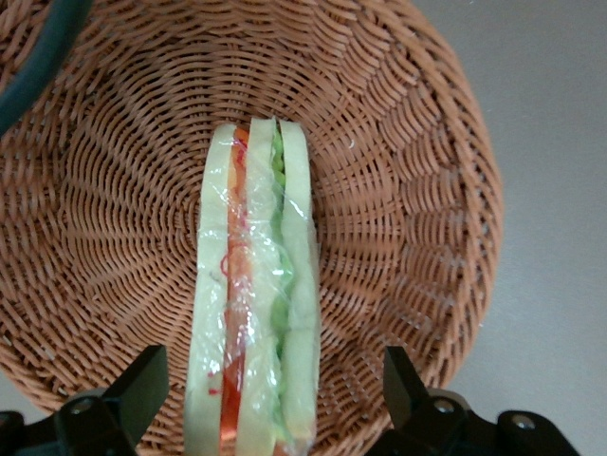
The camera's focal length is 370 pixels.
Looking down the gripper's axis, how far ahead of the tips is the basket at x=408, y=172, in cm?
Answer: 5.2cm
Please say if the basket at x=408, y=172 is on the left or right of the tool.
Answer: Right
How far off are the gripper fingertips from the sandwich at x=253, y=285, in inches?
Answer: 1.6in
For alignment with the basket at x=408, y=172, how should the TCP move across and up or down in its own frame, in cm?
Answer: 6.9cm right; 7.8cm up
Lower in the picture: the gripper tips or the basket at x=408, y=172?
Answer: The gripper tips
